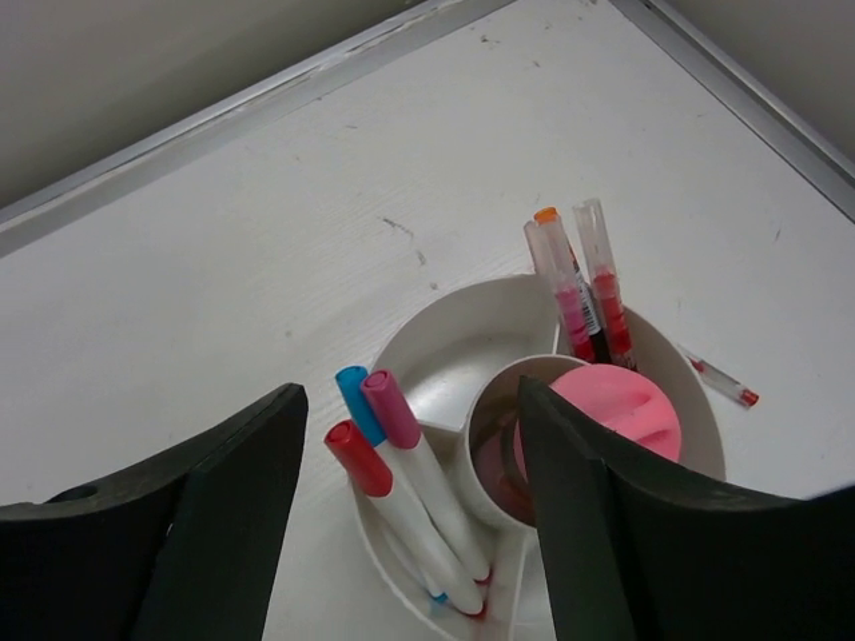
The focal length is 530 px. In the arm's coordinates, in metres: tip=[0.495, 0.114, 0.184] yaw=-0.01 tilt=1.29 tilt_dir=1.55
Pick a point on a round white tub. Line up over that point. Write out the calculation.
Round white tub: at (454, 321)
Spot straight below the gripper: (416, 434)
Offset right in the image ≈ 0.017 m
Offset up in the image ≈ 0.060 m
Image right, in the arm's axes = (cos(yaw), sin(yaw)) = (cos(-0.01), sin(-0.01)) = (1.000, -0.010)
Image up, in the arm's axes = (-sin(yaw), cos(yaw)) = (0.010, 1.000)
Move = offset right × image right + offset up × image up = 0.017 × (1.000, -0.010) + 0.060 × (0.010, 1.000) = (0.018, 0.060) m
Goal = tip + move = (0.495, 0.114) + (0.018, 0.060) = (0.513, 0.174) m
Distance to move = √(0.018² + 0.060²) = 0.063 m
Lined up already (within 0.02 m)? 0.063 ≥ 0.02, so no
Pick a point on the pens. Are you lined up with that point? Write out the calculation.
Pens: at (611, 301)
Spot straight below the gripper: (416, 434)
Offset right in the image ≈ 0.080 m
Offset up in the image ≈ 0.054 m
Image right, in the arm's axes = (cos(yaw), sin(yaw)) = (cos(-0.01), sin(-0.01)) = (1.000, -0.010)
Image up, in the arm's axes = (-sin(yaw), cos(yaw)) = (0.010, 1.000)
Move = offset right × image right + offset up × image up = 0.080 × (1.000, -0.010) + 0.054 × (0.010, 1.000) = (0.081, 0.053) m
Goal = tip + move = (0.495, 0.114) + (0.081, 0.053) = (0.576, 0.167) m
Distance to move = √(0.081² + 0.053²) = 0.097 m
Lined up (within 0.02 m)? 0.097 ≥ 0.02, so no
